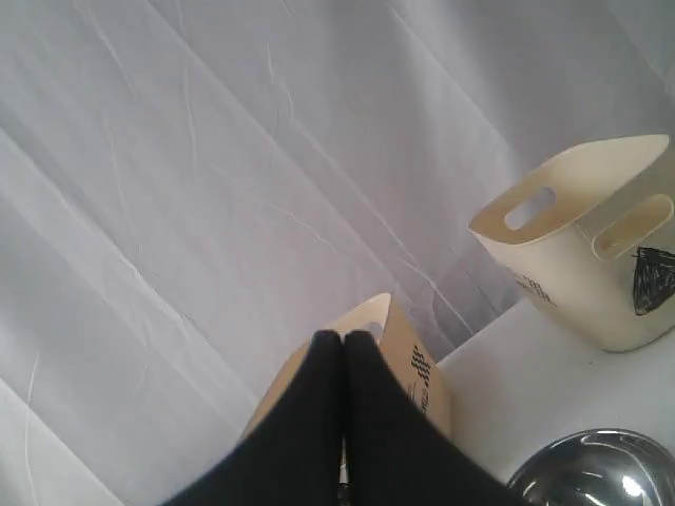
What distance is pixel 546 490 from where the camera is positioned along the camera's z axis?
0.345 meters

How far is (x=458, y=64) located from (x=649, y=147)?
1.063ft

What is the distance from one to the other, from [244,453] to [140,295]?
0.756m

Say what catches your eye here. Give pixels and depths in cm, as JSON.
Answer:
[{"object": "steel bowl", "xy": [601, 469], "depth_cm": 33.2}, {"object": "circle bin", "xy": [411, 364], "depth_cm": 56.0}]

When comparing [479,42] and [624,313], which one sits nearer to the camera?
[624,313]

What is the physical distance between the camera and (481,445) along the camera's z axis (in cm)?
52.2

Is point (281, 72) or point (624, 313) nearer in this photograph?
point (624, 313)

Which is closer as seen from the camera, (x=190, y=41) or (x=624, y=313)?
(x=624, y=313)

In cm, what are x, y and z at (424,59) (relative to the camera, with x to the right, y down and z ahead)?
(13.0, -24.8, 76.0)

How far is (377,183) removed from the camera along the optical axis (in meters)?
0.774

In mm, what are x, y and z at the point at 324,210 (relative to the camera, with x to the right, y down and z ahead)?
(-17, -29, 774)

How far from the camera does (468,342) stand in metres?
0.747

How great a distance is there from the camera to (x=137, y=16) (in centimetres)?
73.3

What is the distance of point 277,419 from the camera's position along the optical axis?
80 mm

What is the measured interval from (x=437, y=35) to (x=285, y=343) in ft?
1.667

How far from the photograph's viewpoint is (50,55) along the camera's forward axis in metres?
0.731

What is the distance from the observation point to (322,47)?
29.57 inches

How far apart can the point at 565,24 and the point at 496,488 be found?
0.837 metres
